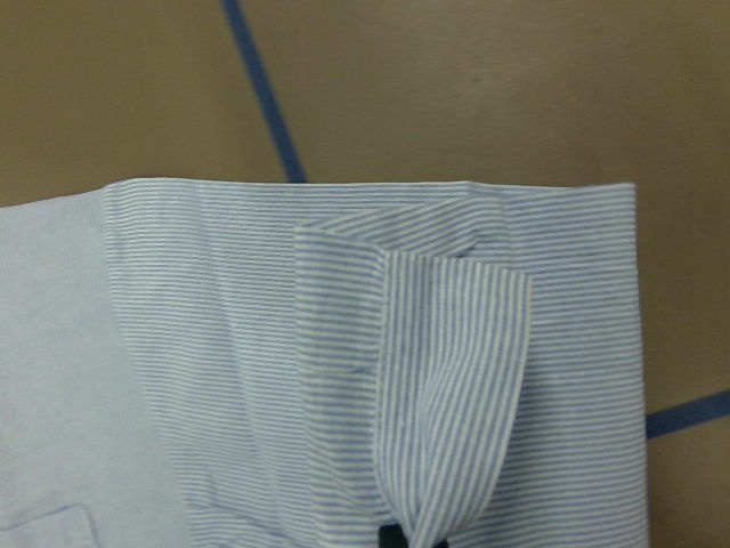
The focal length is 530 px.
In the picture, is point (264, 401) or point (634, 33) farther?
point (264, 401)

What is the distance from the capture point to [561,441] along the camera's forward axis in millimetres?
213

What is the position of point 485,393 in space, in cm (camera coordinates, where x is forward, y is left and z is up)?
(16.9, -3.8, -3.9)

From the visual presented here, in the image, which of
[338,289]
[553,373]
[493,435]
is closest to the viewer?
[493,435]

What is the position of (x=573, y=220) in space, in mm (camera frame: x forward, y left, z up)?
(229, -90, 22)

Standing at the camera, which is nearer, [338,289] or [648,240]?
[338,289]

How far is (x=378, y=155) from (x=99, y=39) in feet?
0.611

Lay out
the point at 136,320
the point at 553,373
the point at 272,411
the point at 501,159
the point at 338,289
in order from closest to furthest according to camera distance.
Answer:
the point at 338,289, the point at 553,373, the point at 501,159, the point at 272,411, the point at 136,320

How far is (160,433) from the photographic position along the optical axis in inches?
11.43

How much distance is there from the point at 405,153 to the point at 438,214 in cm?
4.3

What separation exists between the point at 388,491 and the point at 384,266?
0.246ft

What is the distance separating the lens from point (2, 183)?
32.7 centimetres

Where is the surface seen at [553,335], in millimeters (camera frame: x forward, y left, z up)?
(221, -79, -26)

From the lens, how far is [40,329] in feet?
1.022

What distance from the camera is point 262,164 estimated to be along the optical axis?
27.7 centimetres

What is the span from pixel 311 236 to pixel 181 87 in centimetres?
15.7

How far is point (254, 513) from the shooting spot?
0.276 m

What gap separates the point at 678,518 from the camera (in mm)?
221

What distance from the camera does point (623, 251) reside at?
22.5 cm

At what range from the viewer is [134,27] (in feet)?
0.988

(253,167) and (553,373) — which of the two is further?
(253,167)

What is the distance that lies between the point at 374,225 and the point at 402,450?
89 millimetres

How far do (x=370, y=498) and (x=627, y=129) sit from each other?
0.607 feet
